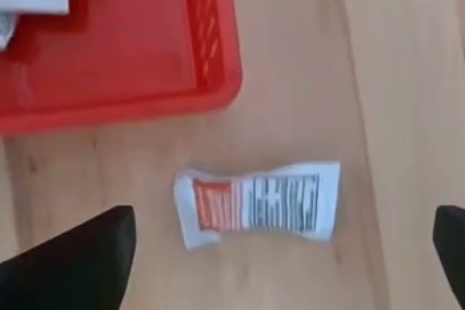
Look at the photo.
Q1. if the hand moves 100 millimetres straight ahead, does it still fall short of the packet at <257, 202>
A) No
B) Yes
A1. A

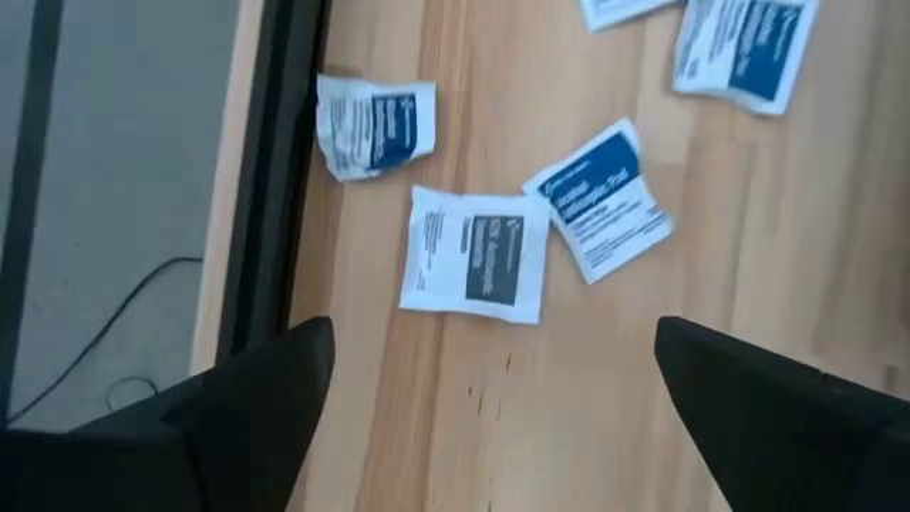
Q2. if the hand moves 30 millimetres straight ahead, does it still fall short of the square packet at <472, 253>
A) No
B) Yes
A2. B

